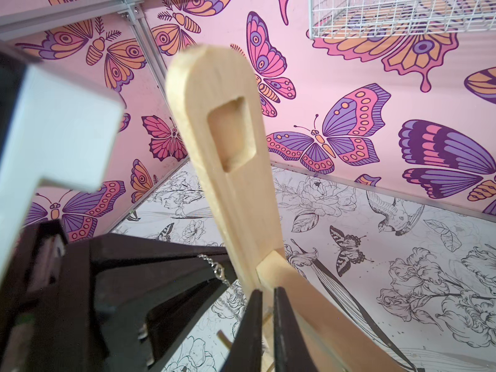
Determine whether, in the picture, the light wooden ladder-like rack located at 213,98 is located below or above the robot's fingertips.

In the picture, the light wooden ladder-like rack located at 213,98 is above the robot's fingertips.

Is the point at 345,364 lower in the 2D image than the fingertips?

Yes.

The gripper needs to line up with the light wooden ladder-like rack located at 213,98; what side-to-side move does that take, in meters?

Approximately 0.015 m left.

